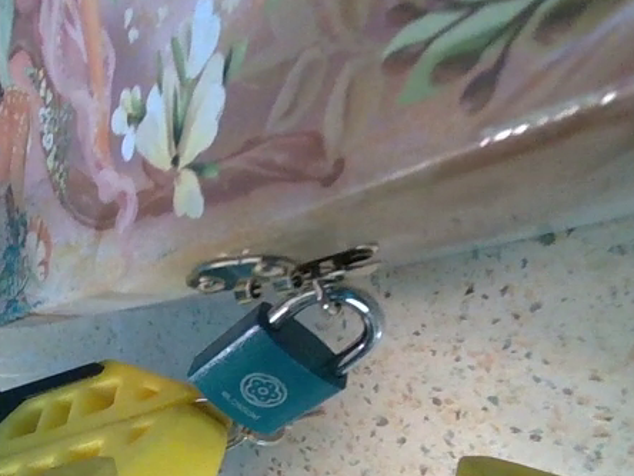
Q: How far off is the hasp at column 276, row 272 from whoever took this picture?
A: Its depth is about 3.9 in.
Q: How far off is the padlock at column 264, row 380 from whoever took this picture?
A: Its depth is about 4.5 in.
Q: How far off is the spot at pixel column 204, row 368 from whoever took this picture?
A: Its depth is about 4.5 in.
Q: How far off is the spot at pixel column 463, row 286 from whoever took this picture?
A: Its depth is about 5.8 in.
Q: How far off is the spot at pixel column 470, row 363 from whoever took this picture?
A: Its depth is about 5.7 in.
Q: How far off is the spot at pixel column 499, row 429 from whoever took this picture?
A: Its depth is about 5.5 in.
